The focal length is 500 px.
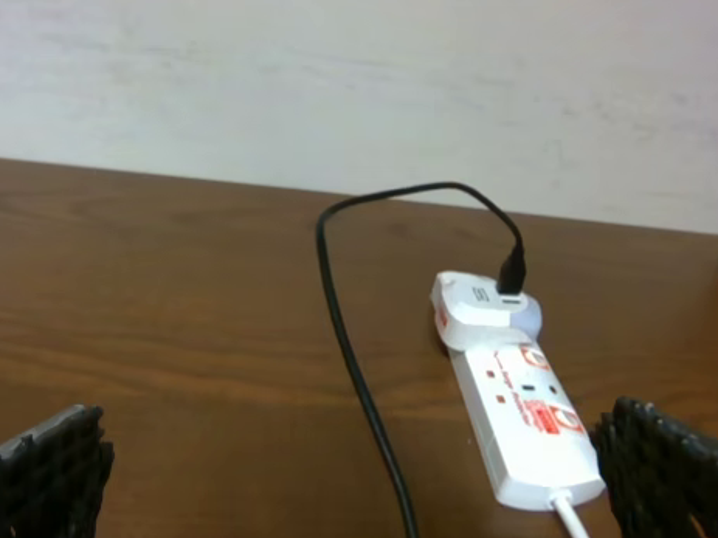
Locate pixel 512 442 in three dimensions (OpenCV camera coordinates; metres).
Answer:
(0.088, 0.100, 0.293)

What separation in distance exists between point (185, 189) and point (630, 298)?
0.480m

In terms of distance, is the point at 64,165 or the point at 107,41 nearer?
the point at 107,41

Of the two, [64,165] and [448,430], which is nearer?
[448,430]

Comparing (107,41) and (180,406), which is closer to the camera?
(180,406)

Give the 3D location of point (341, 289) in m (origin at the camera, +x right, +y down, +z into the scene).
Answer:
(-0.015, 0.017, 0.435)

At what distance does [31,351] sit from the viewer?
328 mm

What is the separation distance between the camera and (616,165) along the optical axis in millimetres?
616

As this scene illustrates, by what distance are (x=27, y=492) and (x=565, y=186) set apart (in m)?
0.647

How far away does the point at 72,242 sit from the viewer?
449 millimetres

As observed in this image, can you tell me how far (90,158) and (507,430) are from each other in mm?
541

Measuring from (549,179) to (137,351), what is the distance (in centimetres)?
50.4

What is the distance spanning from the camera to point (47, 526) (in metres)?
0.075

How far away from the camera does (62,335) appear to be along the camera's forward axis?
34.5cm

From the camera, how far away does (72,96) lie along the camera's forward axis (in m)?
0.542

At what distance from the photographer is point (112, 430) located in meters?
0.283

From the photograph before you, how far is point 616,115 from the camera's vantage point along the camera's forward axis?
1.916ft

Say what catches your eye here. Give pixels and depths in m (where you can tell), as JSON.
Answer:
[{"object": "cable", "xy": [348, 349]}, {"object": "white cord", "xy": [576, 523]}, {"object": "black plug", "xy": [514, 273]}, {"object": "socket", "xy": [523, 400], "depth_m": 0.321}]
